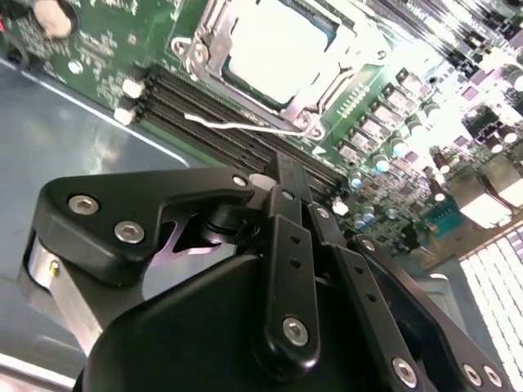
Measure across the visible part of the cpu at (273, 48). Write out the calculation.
True span ≈ 4.9 cm
Opposite edges: (237, 22), (314, 78)
Span in the image = √((314 − 237)² + (78 − 22)²) = 95 px
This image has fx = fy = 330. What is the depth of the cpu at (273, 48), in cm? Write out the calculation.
Distance from the camera = focal length × true span / span in the image = 330 × 4.9 / 95 = 17.0 cm
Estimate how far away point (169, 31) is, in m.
0.18
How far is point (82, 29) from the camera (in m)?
0.18
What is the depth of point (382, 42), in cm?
16.4
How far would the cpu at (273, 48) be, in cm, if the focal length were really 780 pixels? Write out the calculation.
Distance from the camera = focal length × true span / span in the image = 780 × 4.9 / 95 = 40.2 cm
